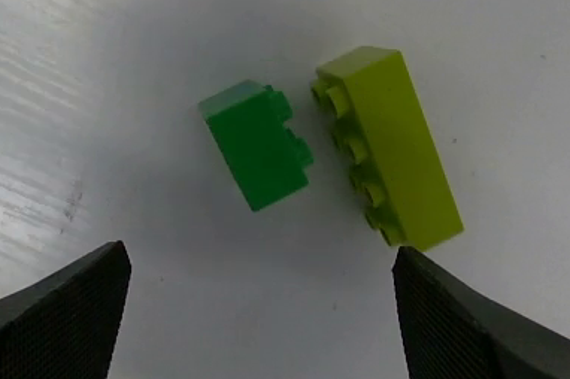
Which side of the yellow-green lego at x=364, y=90, right or left, should a spoon go if it must sit between the yellow-green lego at x=364, y=90 and the dark green lego at x=245, y=117 in the picture?
left
Is the dark green lego at x=245, y=117's pixel column index in the image higher than the yellow-green lego at x=364, y=90's?
no
